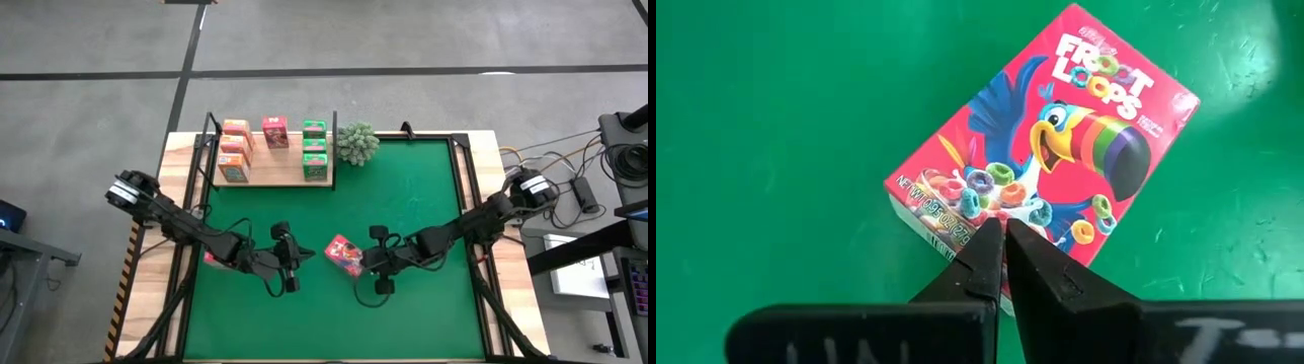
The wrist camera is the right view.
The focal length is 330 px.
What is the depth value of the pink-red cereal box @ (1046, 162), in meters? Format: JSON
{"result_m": 0.119}
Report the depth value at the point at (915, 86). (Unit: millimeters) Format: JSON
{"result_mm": 168}
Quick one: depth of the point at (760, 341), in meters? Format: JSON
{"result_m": 0.034}
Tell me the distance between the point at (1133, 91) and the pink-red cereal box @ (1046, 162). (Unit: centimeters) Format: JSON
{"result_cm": 5.0}
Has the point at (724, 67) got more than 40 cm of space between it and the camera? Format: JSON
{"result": false}
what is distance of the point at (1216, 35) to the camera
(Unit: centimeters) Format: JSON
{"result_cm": 20.9}
